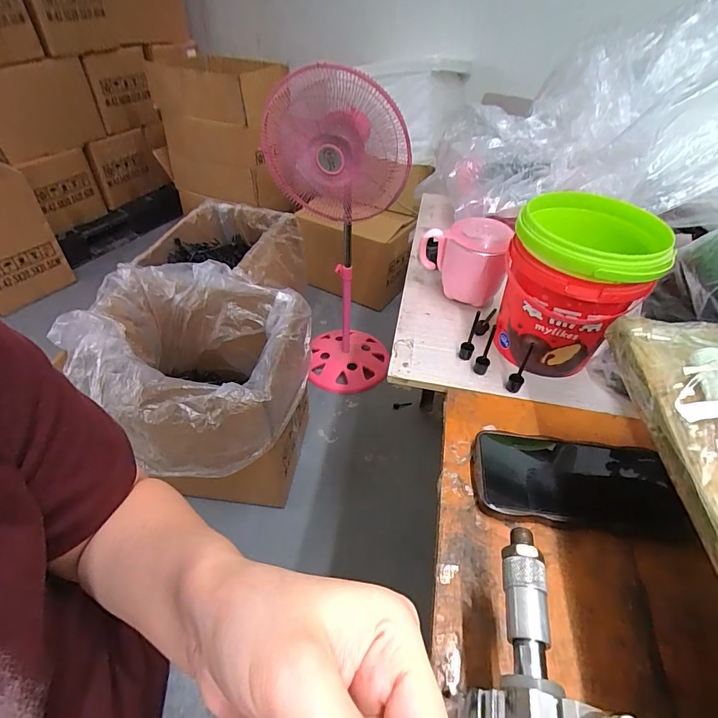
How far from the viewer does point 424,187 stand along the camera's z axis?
2.619 ft

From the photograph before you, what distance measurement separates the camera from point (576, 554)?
0.313 m

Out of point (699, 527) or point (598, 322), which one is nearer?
point (699, 527)

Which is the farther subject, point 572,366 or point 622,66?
point 622,66

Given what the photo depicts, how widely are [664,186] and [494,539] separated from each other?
40.6cm

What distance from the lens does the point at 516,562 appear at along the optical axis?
0.786 feet

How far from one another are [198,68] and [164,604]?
5.925 feet

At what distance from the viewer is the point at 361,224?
1.426 metres

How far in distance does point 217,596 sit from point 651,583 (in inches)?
12.17

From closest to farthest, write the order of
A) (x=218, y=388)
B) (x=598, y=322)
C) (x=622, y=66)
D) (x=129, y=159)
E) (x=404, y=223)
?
(x=598, y=322), (x=622, y=66), (x=218, y=388), (x=404, y=223), (x=129, y=159)

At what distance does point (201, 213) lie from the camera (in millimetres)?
1314

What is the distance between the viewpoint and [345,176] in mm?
939

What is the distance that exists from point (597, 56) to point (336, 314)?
1181 mm

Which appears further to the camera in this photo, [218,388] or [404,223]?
[404,223]

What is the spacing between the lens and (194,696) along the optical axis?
0.355 meters

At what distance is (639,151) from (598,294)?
0.218 meters

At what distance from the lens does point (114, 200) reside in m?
2.076

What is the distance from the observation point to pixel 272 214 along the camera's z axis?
1.277m

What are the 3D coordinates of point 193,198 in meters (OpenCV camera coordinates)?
(-0.748, -0.728, 1.883)

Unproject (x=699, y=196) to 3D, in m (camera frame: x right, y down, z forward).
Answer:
(0.356, -0.170, 0.434)

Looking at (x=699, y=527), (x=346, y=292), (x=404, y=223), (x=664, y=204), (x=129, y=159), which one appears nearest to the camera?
(x=699, y=527)

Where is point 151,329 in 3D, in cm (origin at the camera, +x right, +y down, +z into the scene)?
(-49.1, -7.1, 98.8)

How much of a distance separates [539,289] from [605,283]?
0.053 meters
